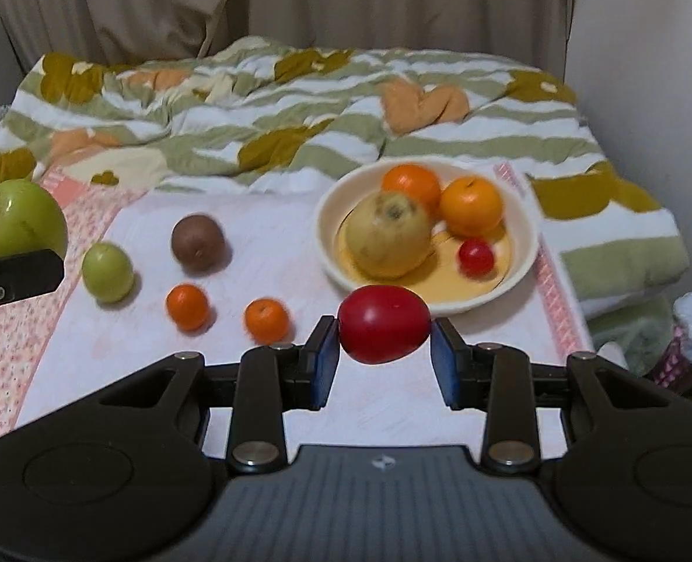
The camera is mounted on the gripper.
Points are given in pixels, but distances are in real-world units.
What's the length of the vector from the spot at (102,29) to the spot at (148,74)? Roughly is fine. Approximately 45 cm.
How far off is the spot at (247,410) from whoever took this picture? Roughly is fine. Approximately 8 cm.
Distance, the spot at (254,42) to the spot at (265,439)? Roughly is fine. Approximately 146 cm.
The spot at (265,439) or the spot at (554,263), farther from camera? The spot at (554,263).
Depth-wise, the spot at (148,74) or the spot at (254,42): which comes first? The spot at (148,74).
